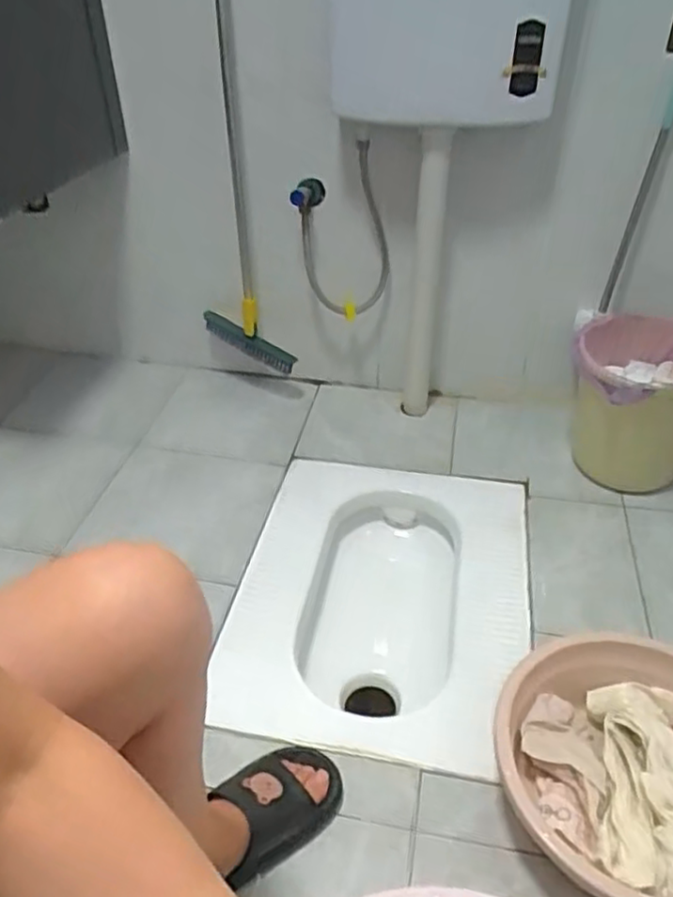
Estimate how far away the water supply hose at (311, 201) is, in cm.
123.1
